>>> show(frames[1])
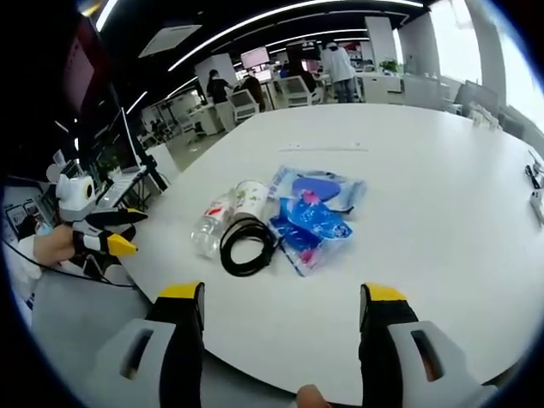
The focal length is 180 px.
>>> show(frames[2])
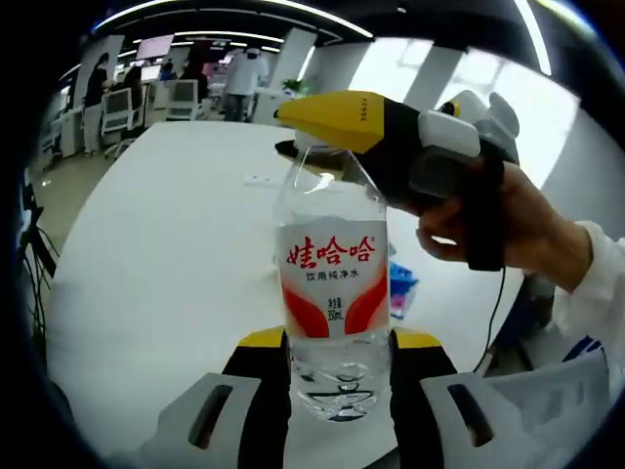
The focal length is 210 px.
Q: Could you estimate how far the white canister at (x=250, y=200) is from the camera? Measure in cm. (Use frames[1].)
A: 34.5 cm
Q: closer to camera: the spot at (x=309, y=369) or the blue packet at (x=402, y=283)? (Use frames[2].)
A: the spot at (x=309, y=369)
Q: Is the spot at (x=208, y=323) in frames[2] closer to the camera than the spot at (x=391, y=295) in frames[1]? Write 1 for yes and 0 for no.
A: 0
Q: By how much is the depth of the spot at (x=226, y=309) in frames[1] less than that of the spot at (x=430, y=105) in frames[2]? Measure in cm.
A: 199.6 cm
